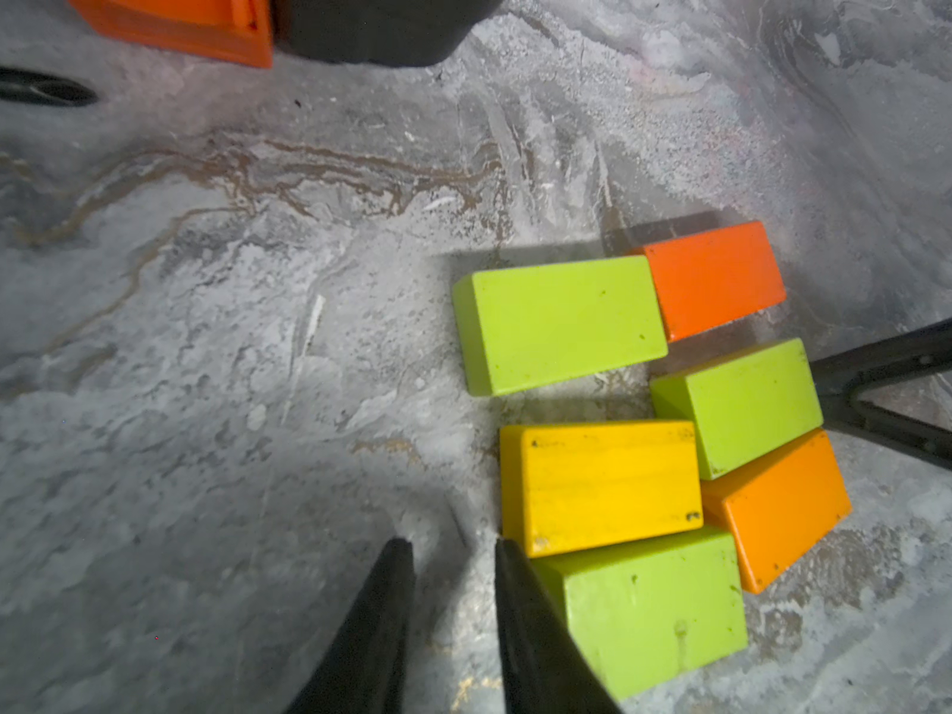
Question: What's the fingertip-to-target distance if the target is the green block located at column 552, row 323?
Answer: 6.0 centimeters

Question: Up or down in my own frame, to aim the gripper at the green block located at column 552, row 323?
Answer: up

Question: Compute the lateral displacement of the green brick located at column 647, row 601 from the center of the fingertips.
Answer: 4.7 centimeters to the right

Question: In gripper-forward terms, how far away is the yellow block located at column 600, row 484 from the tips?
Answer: 1.1 centimeters

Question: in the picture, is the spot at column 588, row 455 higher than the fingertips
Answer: yes

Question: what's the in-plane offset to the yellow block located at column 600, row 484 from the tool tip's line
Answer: 3.6 centimeters to the right, then 1.2 centimeters up

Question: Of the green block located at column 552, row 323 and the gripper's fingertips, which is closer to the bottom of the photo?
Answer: the gripper's fingertips

